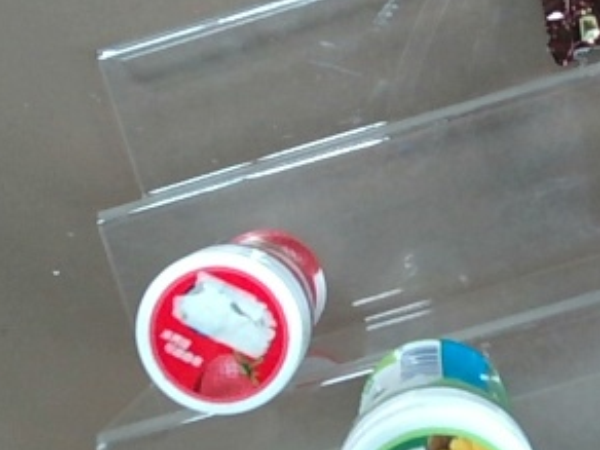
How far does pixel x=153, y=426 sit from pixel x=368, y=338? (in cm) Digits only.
14.1
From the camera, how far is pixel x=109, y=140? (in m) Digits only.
0.442
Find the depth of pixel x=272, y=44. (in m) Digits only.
0.424
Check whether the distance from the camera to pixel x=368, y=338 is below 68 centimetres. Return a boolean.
True
